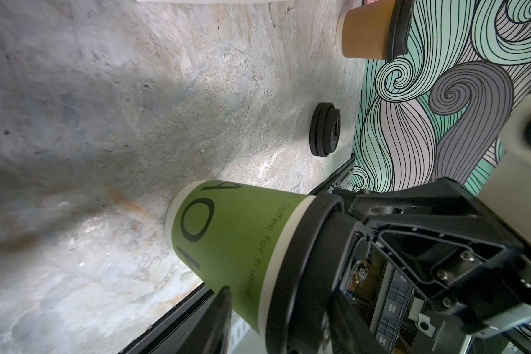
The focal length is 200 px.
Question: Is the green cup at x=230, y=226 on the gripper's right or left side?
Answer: left

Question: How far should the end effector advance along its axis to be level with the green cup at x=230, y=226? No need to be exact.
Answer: 0.03 metres

